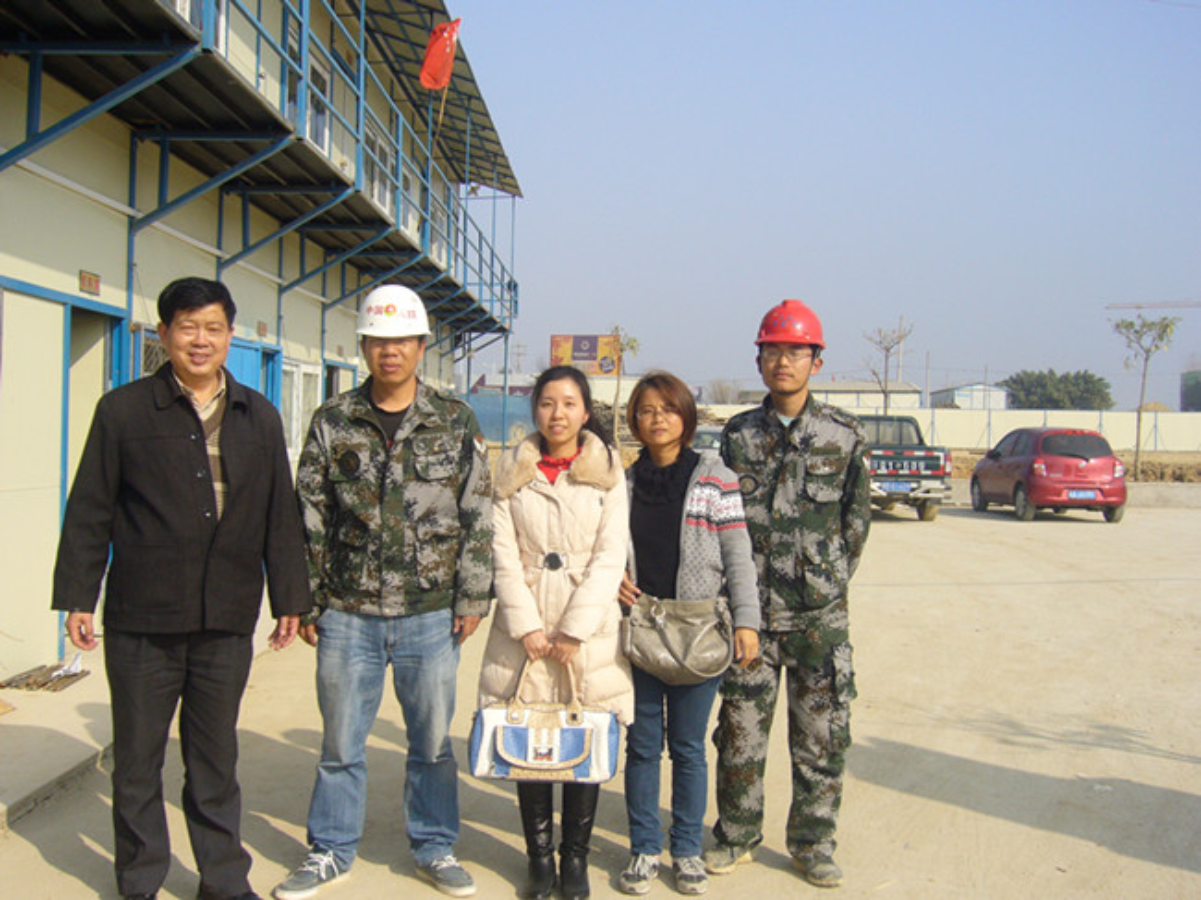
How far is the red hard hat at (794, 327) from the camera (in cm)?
428.0
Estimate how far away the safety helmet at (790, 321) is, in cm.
428.0
